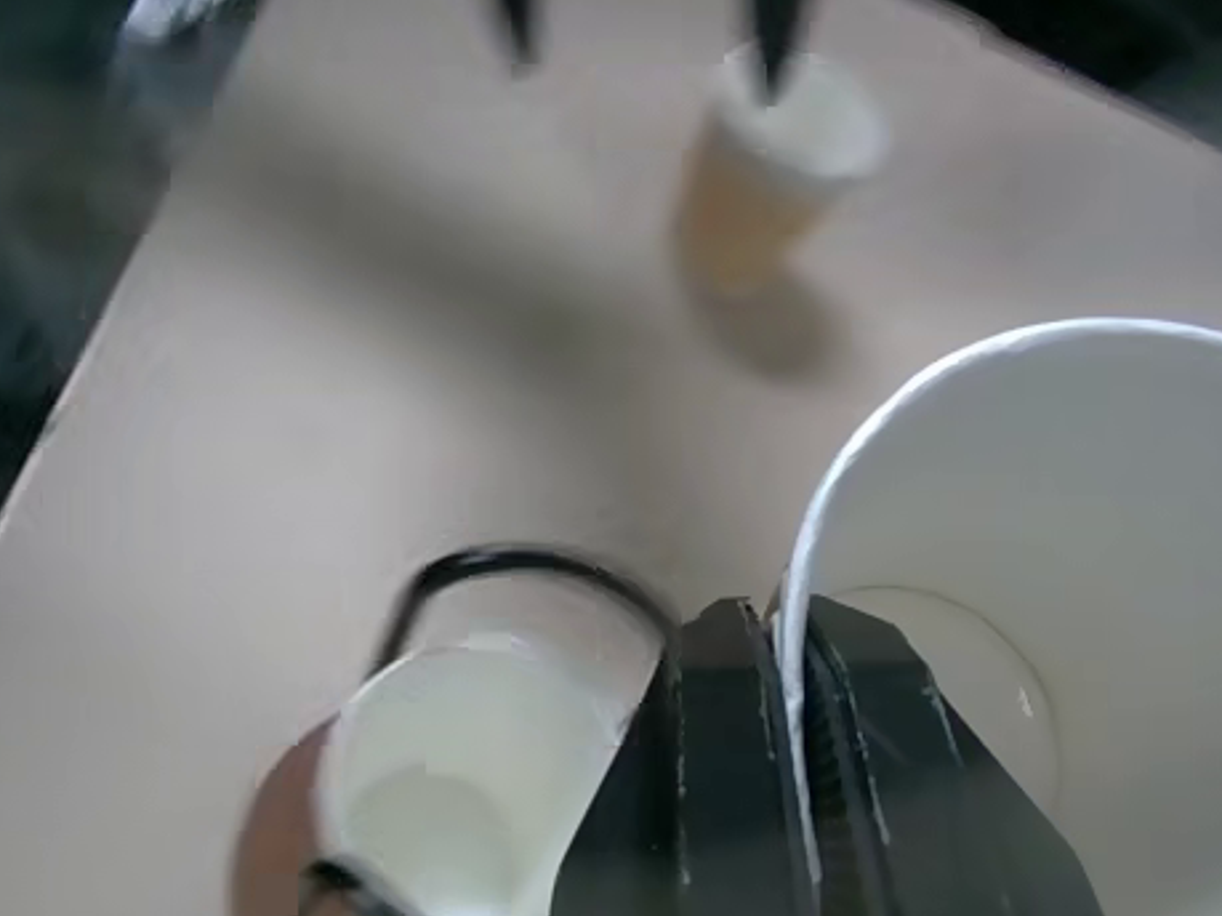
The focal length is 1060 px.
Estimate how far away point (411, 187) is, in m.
0.432
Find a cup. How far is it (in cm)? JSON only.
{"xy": [773, 161], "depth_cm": 40.7}
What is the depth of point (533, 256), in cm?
43.9
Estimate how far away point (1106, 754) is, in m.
0.143
